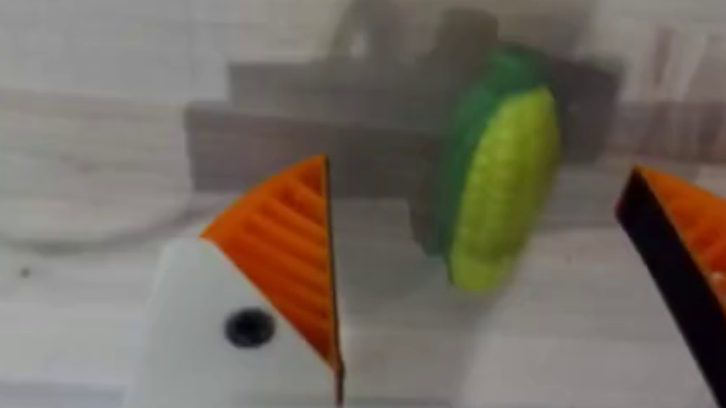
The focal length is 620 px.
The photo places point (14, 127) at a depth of 194 millimetres.
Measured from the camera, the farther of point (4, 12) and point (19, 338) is point (19, 338).
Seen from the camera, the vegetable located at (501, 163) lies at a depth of 181 millimetres.
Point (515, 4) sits 187 millimetres from the camera.
